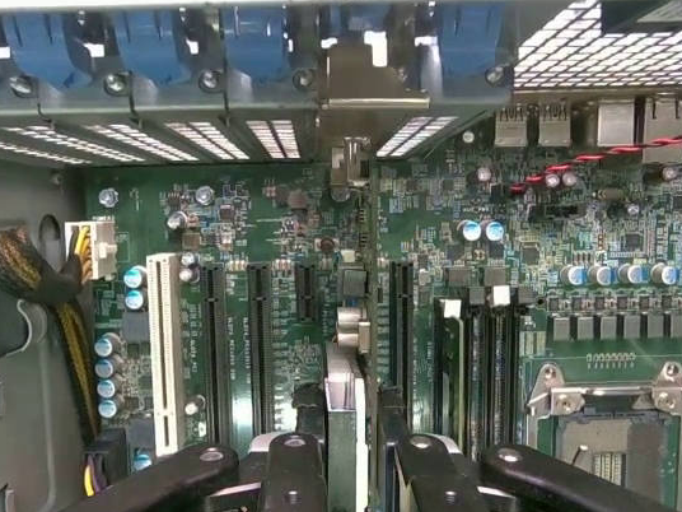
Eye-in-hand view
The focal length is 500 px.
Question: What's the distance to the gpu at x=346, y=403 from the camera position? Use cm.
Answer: Maybe 13.1 cm.

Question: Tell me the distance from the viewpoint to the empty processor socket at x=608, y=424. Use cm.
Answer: About 22.9 cm.

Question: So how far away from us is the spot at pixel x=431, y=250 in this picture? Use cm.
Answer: Its depth is about 22.1 cm.

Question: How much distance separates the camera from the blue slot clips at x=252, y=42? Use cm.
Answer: I'd say 9.3 cm.

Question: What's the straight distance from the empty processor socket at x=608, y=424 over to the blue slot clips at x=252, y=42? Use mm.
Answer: roughly 225 mm

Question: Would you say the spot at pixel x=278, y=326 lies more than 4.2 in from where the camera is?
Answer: yes

